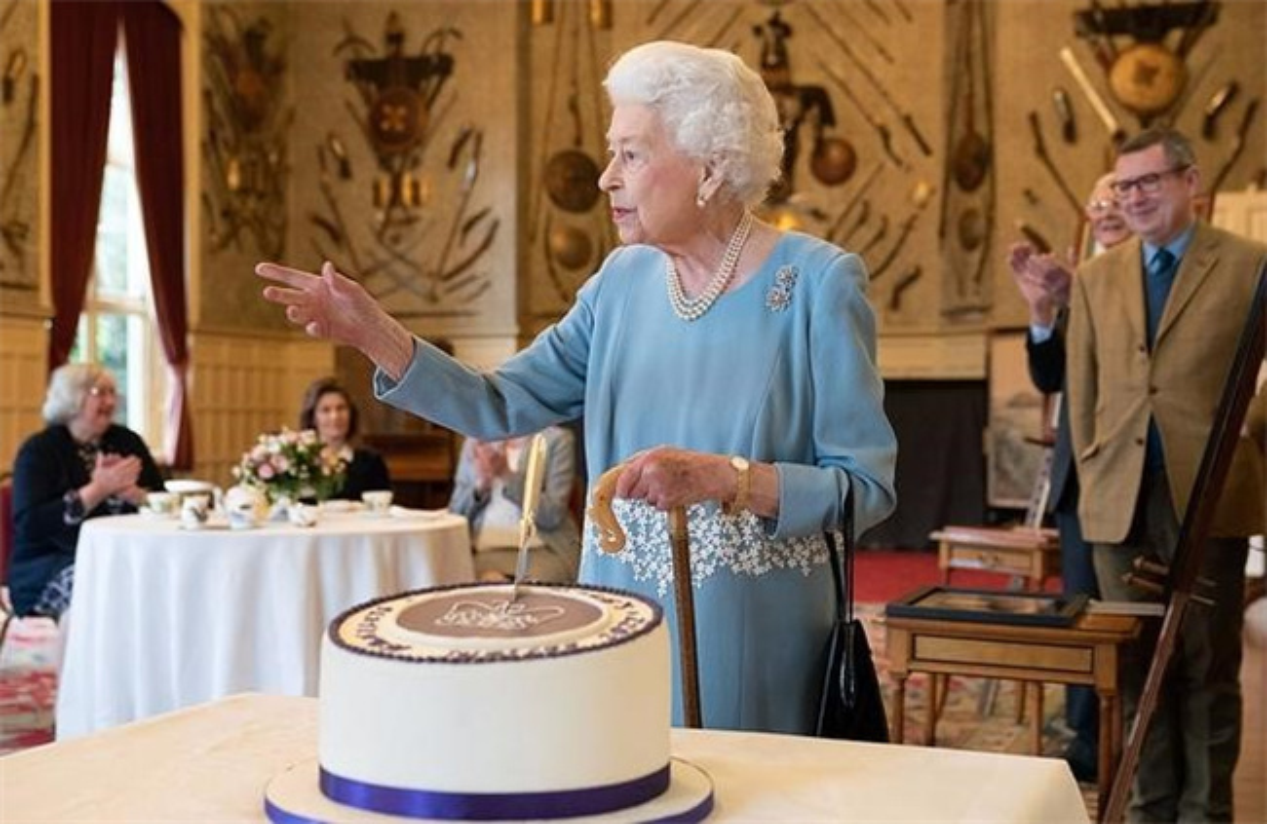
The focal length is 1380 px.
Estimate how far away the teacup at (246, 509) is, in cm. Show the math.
Edge pixels: (222, 507), (269, 507)
Real span parallel to the image plane ≈ 15.7 cm
Span in the image = 269 - 222 = 47 px
Distance = focal length × real span / span in the image = 1380 × 15.7 / 47 = 461.0 cm
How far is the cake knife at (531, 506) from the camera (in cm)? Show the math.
Edge pixels: (539, 434), (516, 599)
Real span parallel to the image plane ≈ 15.1 cm
Span in the image = √((539 - 516)² + (599 - 434)²) = 167 px
Distance = focal length × real span / span in the image = 1380 × 15.1 / 167 = 124.8 cm
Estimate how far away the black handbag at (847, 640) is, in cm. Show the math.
Edge pixels: (851, 489), (851, 740)
Real span parallel to the image plane ≈ 31.6 cm
Span in the image = 740 - 489 = 251 px
Distance = focal length × real span / span in the image = 1380 × 31.6 / 251 = 173.7 cm
